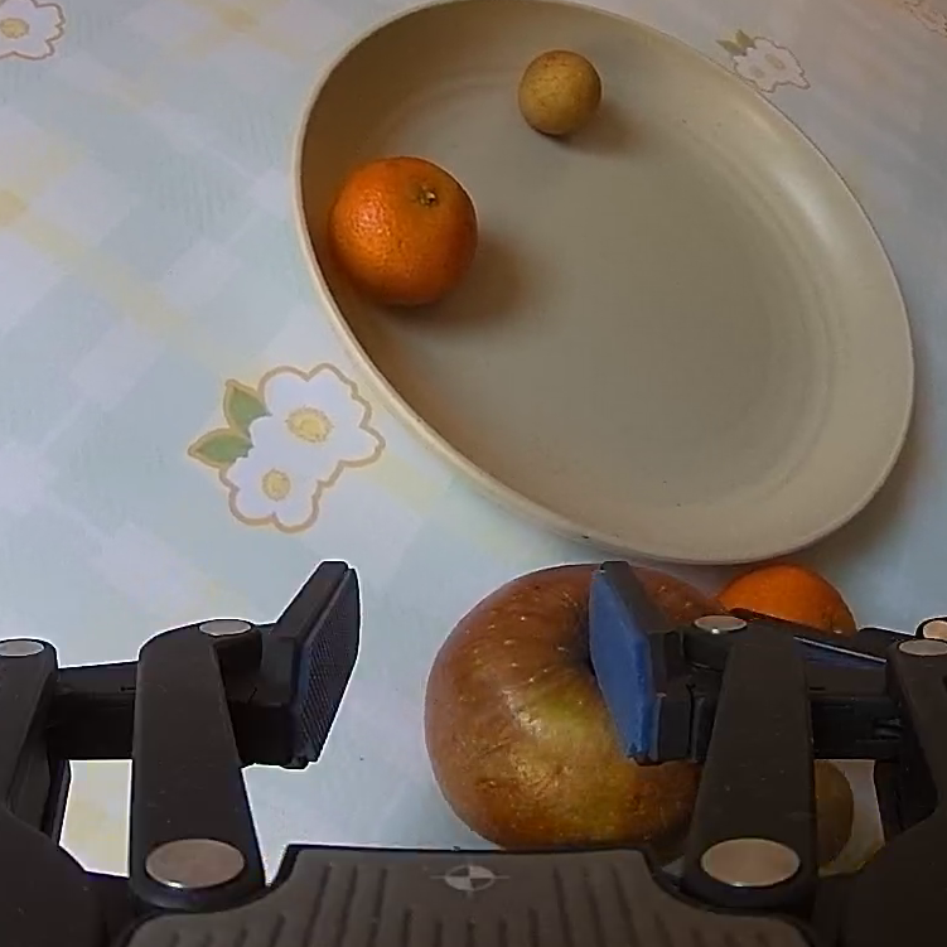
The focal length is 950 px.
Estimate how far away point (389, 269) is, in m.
0.23
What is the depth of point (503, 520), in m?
0.23
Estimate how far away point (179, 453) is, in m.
0.21
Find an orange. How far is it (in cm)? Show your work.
Location: (402, 217)
Endpoints: (403, 156), (403, 305)
Span in the image = 305 − 156 = 149 px
Actual span ≈ 3.7 cm
Depth = focal length × actual span ÷ span in the image = 950 × 3.7 ÷ 149 = 23.6 cm
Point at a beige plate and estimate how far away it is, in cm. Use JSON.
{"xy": [668, 360], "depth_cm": 27.0}
